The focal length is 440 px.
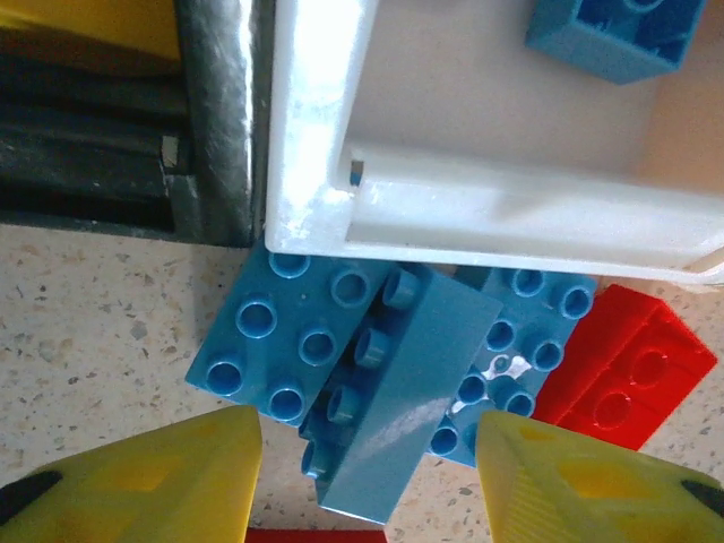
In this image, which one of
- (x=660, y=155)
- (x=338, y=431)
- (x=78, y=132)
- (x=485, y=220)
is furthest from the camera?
(x=660, y=155)

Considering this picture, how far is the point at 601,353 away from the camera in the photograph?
0.415 ft

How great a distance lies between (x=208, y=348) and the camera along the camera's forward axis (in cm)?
10.2

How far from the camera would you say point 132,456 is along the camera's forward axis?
6.9 cm

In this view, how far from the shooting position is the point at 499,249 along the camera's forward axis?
0.094 m

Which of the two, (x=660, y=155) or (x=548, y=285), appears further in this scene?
(x=660, y=155)

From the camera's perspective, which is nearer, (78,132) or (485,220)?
(78,132)

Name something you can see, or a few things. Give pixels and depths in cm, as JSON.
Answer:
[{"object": "white square plastic bin", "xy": [498, 215], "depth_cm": 8.8}]

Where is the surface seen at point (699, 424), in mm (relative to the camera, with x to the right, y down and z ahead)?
(128, 58, 165)

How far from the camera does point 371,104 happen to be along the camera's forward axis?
11.7cm

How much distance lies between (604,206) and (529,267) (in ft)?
0.064

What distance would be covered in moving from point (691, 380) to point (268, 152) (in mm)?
137

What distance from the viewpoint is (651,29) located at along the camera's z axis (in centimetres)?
10.9

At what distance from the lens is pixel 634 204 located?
0.090m

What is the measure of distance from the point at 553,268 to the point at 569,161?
4.8 cm

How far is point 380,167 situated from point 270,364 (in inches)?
2.20

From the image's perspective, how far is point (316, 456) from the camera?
4.28 inches

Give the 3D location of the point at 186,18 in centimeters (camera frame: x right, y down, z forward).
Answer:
(-2.1, -3.0, 5.3)
